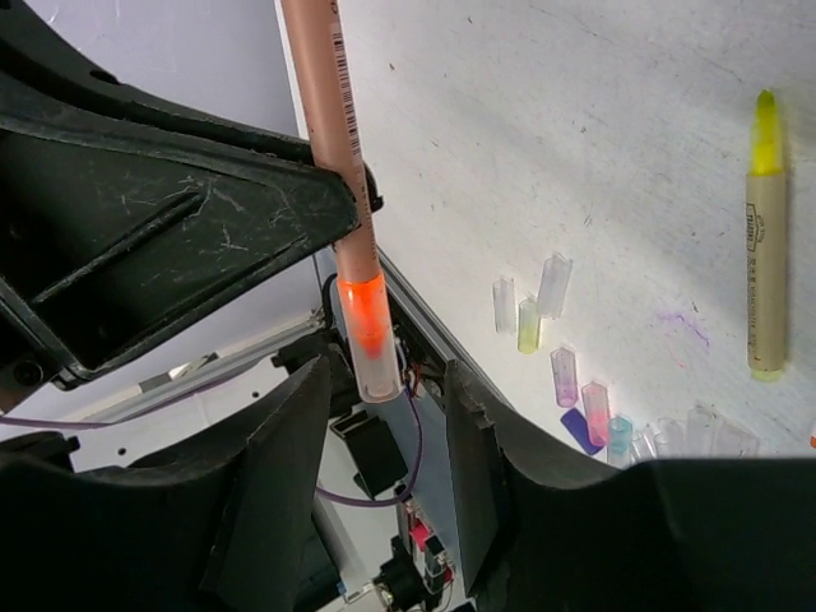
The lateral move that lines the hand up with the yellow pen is 125 mm to the right.
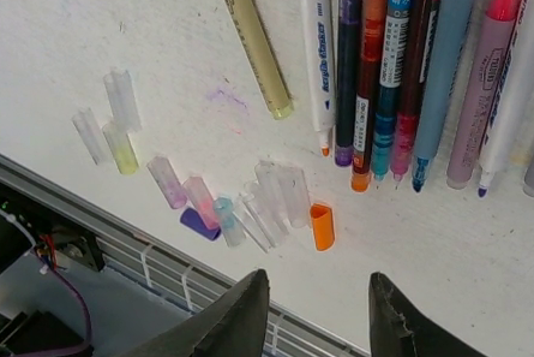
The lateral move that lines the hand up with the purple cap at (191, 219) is 103 mm to the left.
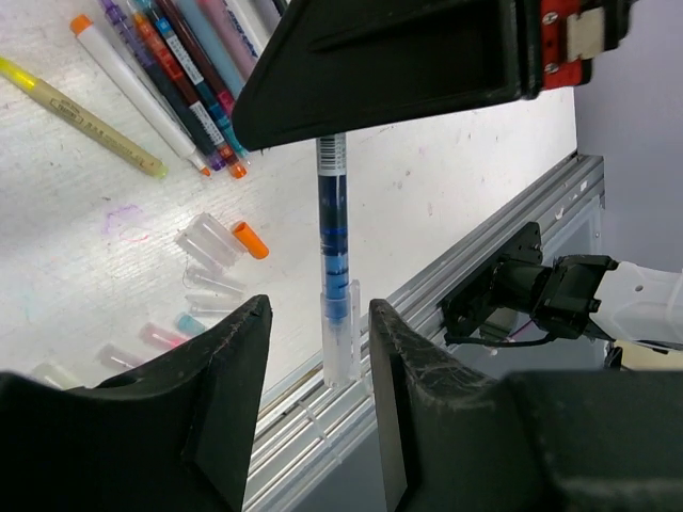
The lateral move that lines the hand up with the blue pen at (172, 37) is 96 mm to the left.
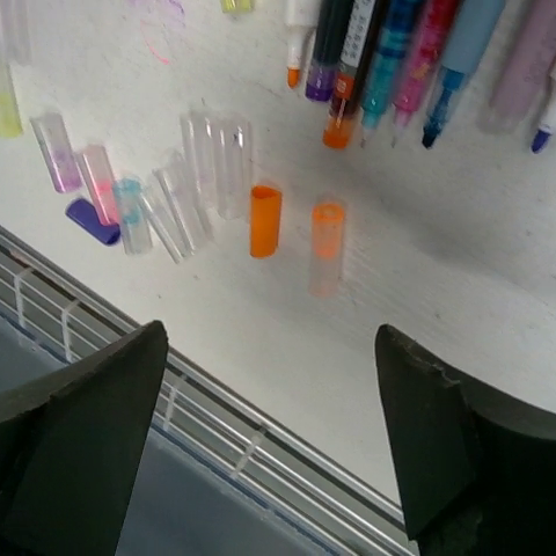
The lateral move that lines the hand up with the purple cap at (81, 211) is 108 mm to the left.
